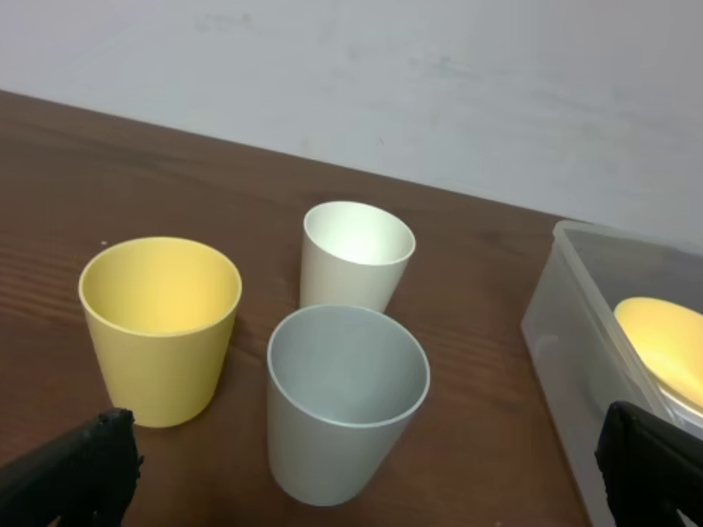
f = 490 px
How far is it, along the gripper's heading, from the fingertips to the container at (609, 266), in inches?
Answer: About 10.5 in along the axis.
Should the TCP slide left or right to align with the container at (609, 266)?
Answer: Right, that's it.
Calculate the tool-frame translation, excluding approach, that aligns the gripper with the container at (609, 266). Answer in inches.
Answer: Shift 7.7 in to the right and 3.9 in down.
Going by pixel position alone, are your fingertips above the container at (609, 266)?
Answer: No.
